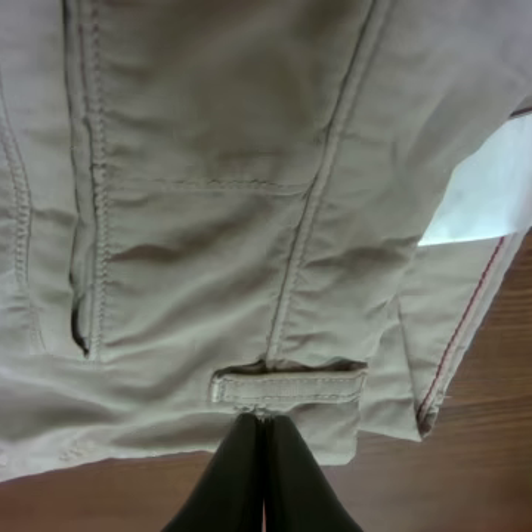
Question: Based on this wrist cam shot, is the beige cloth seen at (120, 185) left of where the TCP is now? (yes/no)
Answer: Yes.

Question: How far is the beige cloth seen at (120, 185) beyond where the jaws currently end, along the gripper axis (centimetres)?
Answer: The beige cloth seen at (120, 185): 6 cm.

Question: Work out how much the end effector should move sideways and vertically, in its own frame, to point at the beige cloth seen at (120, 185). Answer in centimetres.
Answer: The gripper should go 4 cm left and 4 cm up.

